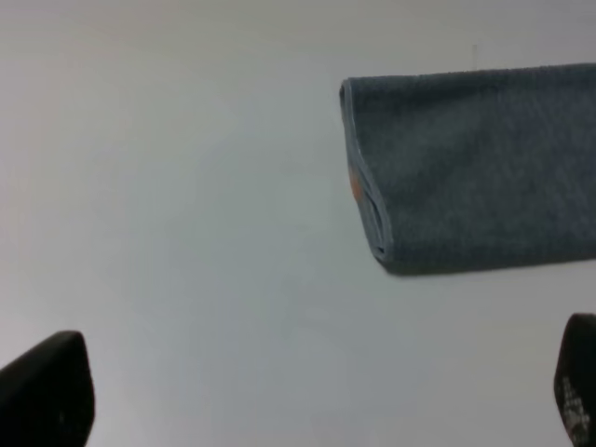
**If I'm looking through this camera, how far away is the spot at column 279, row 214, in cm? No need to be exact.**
42 centimeters

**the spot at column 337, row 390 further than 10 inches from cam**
Yep

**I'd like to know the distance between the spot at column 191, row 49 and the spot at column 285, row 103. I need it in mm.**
96 millimeters

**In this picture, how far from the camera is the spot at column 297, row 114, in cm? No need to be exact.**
46 centimeters

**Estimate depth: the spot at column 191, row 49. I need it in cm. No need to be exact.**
48 centimeters

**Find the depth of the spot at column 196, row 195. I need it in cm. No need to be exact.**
43 centimeters

